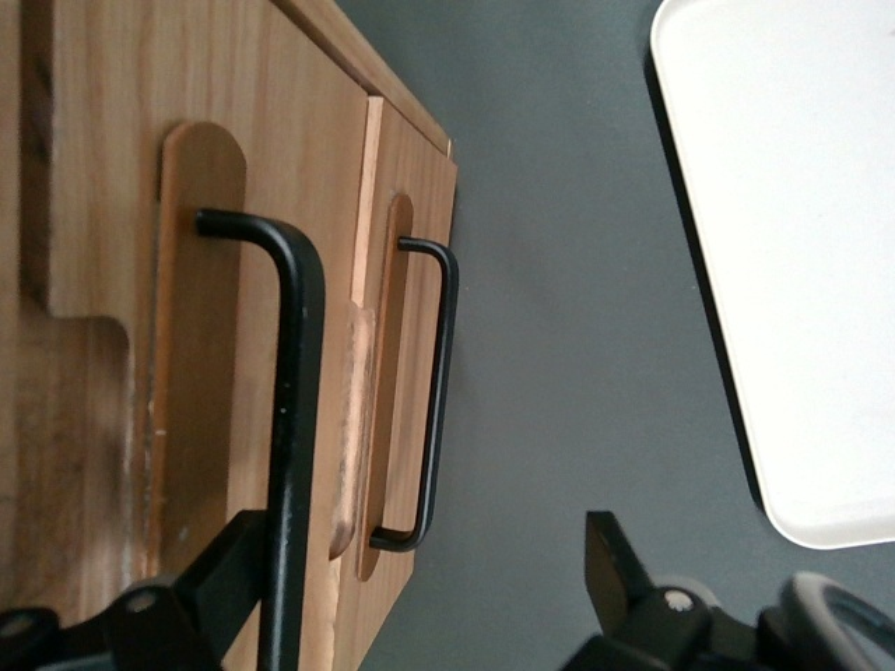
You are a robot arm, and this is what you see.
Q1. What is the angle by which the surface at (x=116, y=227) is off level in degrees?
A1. approx. 87 deg

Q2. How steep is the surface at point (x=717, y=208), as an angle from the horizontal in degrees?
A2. approx. 0 deg

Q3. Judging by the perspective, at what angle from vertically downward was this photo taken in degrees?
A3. approx. 15 deg

